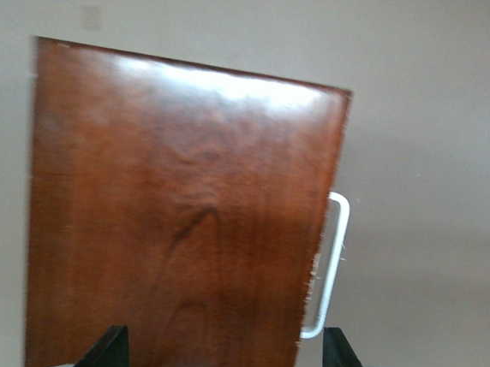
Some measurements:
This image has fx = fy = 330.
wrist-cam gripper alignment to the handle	right 4 inches, then up 2 inches
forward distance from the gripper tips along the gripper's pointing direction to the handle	7 inches
